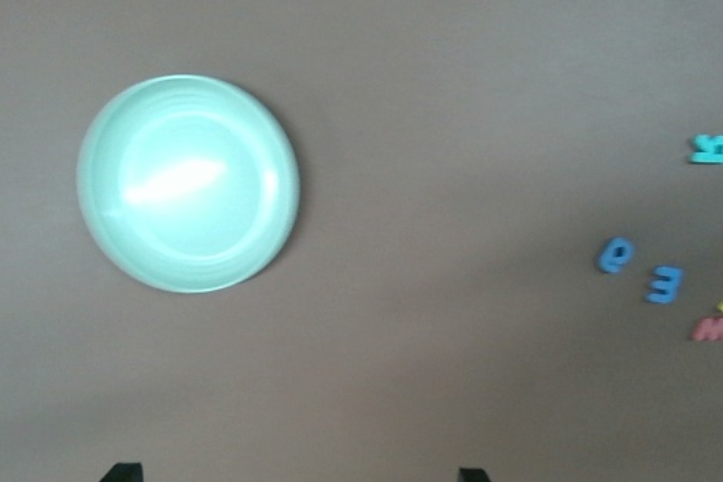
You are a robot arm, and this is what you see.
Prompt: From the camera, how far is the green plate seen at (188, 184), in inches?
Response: 20.3 inches

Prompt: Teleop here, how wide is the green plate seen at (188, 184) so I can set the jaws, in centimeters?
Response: 20.4 centimeters

